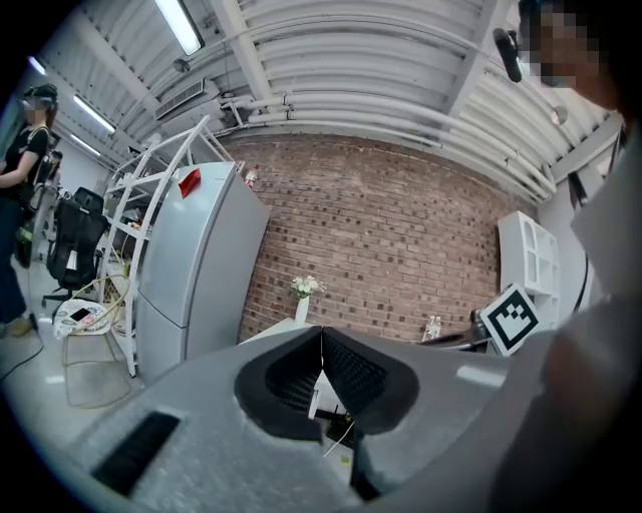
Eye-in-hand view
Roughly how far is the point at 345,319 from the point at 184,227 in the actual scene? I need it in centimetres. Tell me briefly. The Euclidean distance from the point at 345,319 to the point at 184,227 measures 112.9 cm.
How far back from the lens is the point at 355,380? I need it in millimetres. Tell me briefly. The point at 355,380 is at a depth of 70 mm.
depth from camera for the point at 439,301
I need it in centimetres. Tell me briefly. The point at 439,301 sits 96.9 cm from the camera.
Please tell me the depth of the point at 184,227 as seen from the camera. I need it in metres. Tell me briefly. Along the camera's viewing axis, the point at 184,227 is 0.596 m out.
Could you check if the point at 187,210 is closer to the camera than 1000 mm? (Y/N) Y
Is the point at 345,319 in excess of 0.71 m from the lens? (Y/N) Y
